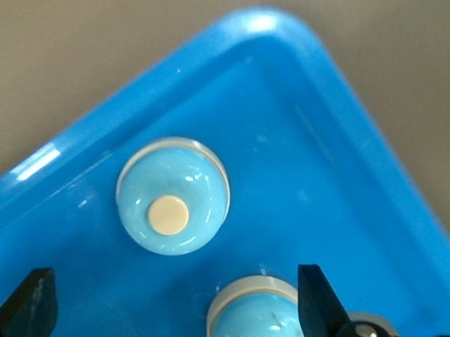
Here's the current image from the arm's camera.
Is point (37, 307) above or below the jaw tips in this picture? Below.
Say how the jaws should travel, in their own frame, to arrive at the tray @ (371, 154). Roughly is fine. 10 cm right, 4 cm up, 5 cm forward.
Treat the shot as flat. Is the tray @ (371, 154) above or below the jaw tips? Above.
